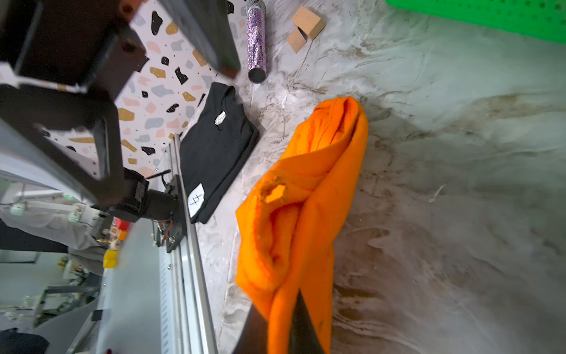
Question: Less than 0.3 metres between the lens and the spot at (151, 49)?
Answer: no

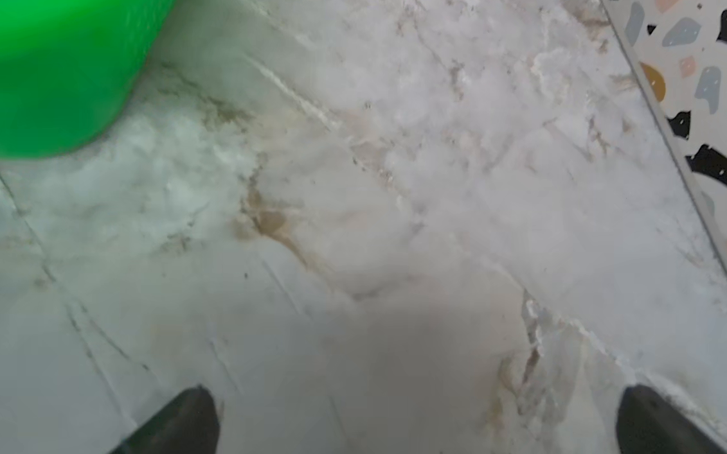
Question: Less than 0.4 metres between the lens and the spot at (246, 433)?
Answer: yes

